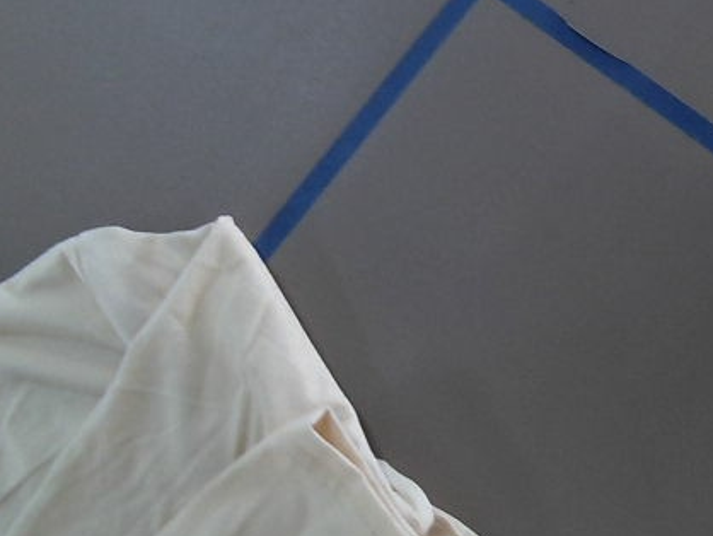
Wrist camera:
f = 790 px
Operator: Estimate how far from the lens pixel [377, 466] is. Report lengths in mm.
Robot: 307
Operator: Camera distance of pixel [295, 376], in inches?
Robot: 12.3
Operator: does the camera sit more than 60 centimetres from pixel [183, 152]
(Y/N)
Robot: N
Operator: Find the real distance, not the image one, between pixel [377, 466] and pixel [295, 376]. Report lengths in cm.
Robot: 4.8
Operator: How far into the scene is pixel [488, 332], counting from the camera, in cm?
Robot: 32.0
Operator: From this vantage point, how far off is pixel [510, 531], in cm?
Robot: 30.5
